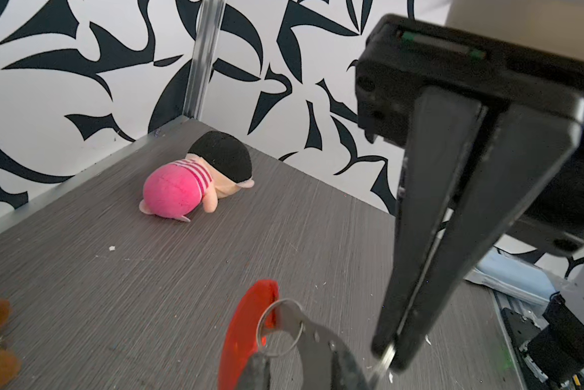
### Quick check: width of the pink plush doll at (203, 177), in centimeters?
8.7 cm

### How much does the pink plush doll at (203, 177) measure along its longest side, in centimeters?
18.2 cm

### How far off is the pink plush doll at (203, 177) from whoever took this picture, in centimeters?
51.0 cm

